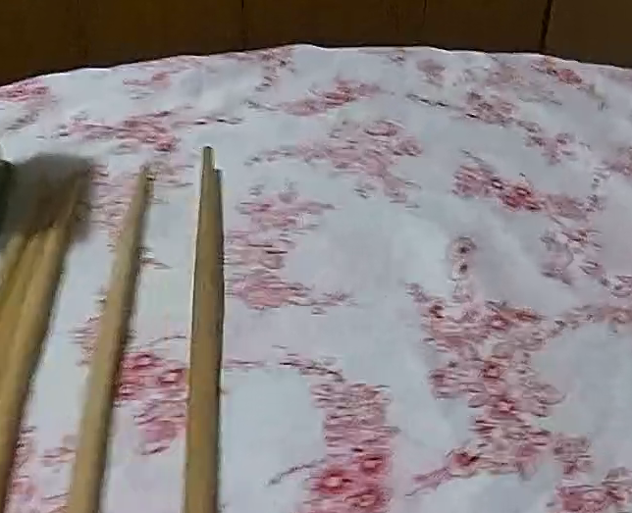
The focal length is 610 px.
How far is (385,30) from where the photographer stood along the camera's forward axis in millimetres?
1427

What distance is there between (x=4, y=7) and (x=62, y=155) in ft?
3.847

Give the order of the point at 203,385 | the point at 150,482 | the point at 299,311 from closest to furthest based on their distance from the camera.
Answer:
the point at 150,482 → the point at 203,385 → the point at 299,311

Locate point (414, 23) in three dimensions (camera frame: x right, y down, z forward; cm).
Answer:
(25.9, -59.1, 142.5)

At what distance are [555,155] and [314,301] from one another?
6.47 inches

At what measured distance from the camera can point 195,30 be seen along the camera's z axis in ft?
4.320

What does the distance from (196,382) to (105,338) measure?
31 mm

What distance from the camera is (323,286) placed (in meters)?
0.189

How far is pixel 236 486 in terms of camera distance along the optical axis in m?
0.133

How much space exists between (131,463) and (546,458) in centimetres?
10.7

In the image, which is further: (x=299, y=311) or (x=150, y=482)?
(x=299, y=311)

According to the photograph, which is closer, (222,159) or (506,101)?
(222,159)

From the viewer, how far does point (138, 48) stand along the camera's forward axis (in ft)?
4.277

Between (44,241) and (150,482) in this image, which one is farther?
(44,241)

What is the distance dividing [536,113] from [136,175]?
21.4 cm

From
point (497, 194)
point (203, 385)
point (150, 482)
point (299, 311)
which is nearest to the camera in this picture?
point (150, 482)

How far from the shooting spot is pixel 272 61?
332mm

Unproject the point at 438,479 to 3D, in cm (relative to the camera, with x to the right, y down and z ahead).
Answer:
(3.1, 5.2, 13.8)

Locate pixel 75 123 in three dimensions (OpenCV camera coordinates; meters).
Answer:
(-0.112, -0.069, 0.271)

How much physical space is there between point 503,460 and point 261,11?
1.345 meters

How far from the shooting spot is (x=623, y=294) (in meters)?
0.200

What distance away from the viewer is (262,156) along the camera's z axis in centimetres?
25.1

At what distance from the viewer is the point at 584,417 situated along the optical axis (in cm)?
15.5
